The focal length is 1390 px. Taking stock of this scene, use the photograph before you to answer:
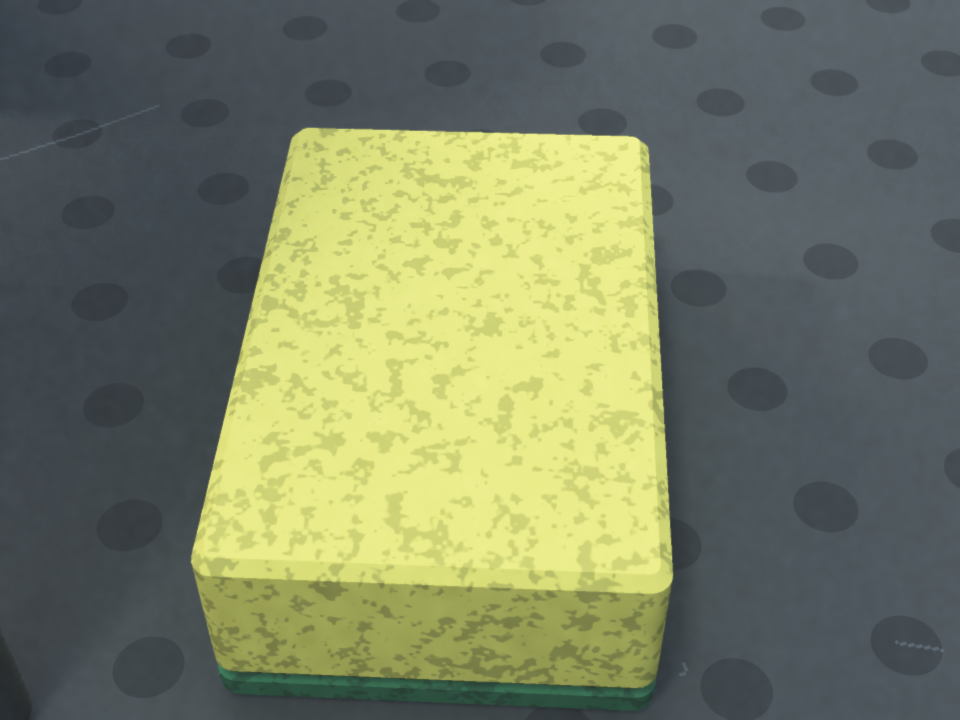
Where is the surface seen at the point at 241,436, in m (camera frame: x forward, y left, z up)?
(0.222, 0.038, -0.012)

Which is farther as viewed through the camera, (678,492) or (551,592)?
(678,492)

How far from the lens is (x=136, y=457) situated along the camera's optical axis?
26.6 centimetres

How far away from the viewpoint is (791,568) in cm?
24.8

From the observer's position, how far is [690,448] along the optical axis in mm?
267

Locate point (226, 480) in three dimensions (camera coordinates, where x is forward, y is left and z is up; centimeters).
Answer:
(21.6, 3.9, -1.9)

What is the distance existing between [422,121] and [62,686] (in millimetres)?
168

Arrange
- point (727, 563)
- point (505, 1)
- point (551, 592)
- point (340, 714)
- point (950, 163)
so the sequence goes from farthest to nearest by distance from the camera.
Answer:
point (505, 1)
point (950, 163)
point (727, 563)
point (340, 714)
point (551, 592)

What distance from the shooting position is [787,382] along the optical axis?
28.0cm

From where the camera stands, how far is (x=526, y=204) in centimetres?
26.3

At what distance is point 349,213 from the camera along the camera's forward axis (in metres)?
0.26

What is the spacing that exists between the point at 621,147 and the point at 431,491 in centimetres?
9.4

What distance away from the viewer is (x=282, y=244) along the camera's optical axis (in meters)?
0.26

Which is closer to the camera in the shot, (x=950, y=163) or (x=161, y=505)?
(x=161, y=505)

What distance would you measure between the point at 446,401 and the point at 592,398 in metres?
0.02

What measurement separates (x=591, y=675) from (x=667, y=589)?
2.4 cm

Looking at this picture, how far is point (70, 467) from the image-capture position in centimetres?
26.5
